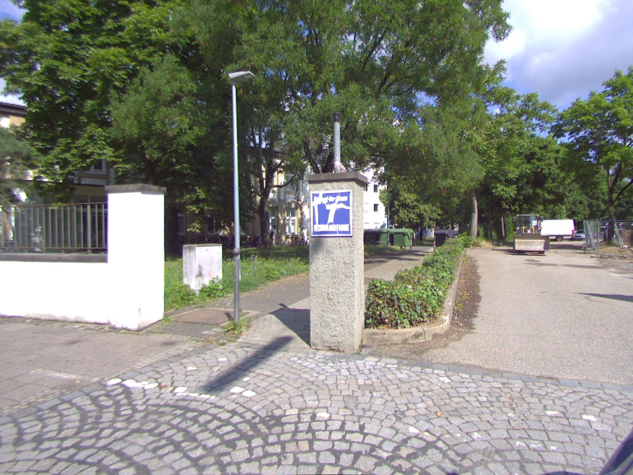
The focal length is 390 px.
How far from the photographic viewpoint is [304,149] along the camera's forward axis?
50.3ft

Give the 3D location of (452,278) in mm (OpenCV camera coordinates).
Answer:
(2997, 877, 8544)

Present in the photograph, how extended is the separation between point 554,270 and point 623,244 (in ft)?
55.8

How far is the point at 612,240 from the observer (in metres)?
26.3

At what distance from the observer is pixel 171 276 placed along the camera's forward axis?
29.1 feet

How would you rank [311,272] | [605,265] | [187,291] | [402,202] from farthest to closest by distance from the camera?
[402,202], [605,265], [187,291], [311,272]

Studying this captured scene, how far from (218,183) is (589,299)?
38.0 ft

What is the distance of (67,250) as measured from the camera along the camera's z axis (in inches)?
242

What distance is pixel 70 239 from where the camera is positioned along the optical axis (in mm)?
6145

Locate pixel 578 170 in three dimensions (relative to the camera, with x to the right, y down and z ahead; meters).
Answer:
(20.90, -5.14, 30.49)

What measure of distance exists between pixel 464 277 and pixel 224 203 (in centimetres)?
915

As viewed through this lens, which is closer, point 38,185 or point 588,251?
point 38,185

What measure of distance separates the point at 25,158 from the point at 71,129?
2.23 meters

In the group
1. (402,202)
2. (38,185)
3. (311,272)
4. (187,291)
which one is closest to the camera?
(311,272)

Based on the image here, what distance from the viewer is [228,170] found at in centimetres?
1452

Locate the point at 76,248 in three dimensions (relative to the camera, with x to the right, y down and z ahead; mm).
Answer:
(-3695, 166, 6224)

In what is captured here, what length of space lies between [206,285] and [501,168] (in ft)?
102

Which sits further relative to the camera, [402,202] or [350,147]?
[402,202]

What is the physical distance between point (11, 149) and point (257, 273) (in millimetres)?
12378

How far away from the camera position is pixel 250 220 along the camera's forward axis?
16.8 m

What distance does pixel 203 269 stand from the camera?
7683 millimetres

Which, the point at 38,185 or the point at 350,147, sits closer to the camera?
the point at 350,147

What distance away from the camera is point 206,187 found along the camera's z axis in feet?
49.7
